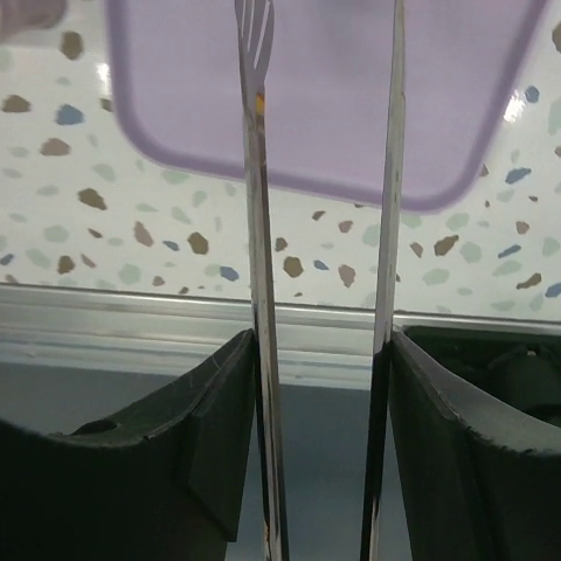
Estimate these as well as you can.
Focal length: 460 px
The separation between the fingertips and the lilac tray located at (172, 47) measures 202 mm.
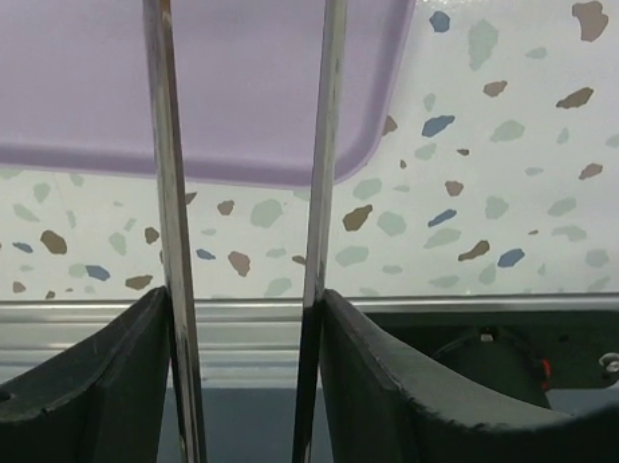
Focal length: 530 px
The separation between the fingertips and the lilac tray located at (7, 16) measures 171 mm.
